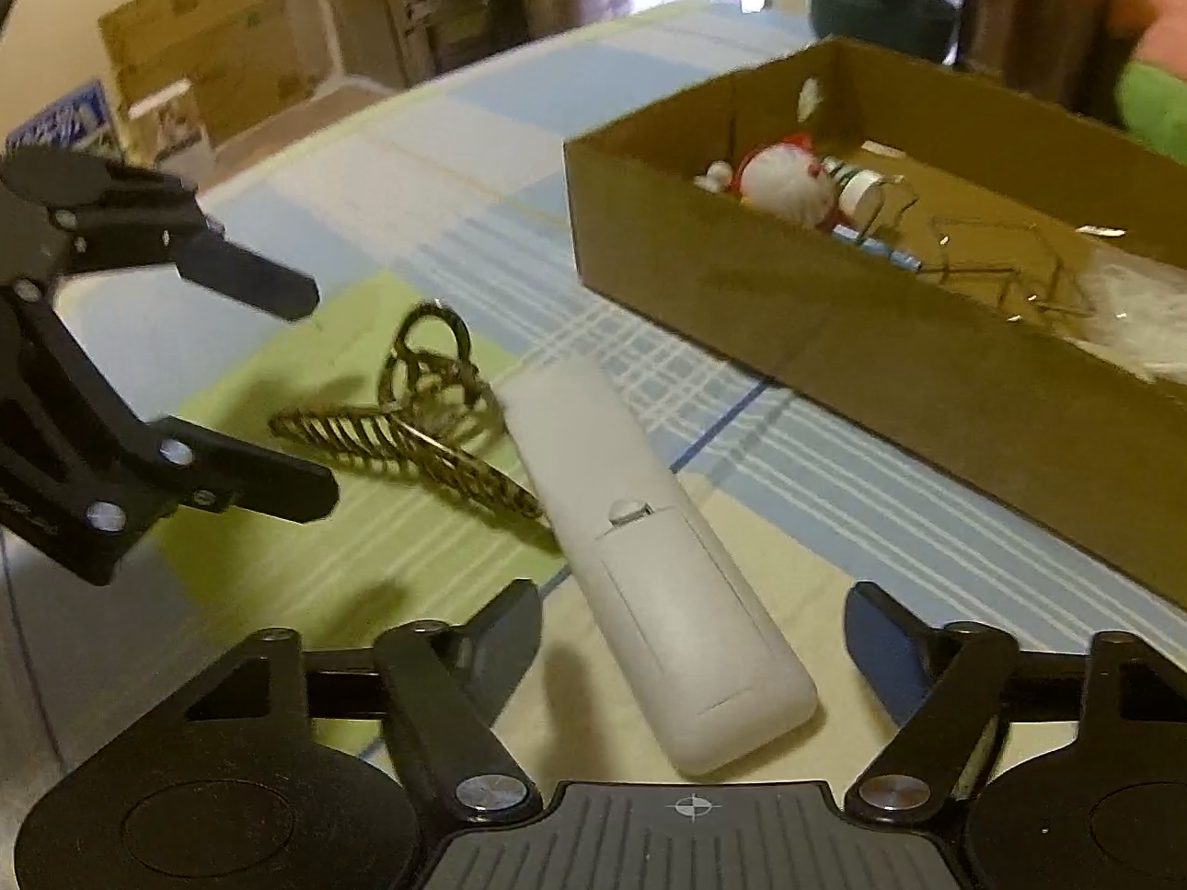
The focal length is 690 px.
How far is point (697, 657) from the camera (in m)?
0.151
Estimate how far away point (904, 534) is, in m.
0.194
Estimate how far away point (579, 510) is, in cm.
18.3
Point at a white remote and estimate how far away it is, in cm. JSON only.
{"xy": [661, 566], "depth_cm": 16.7}
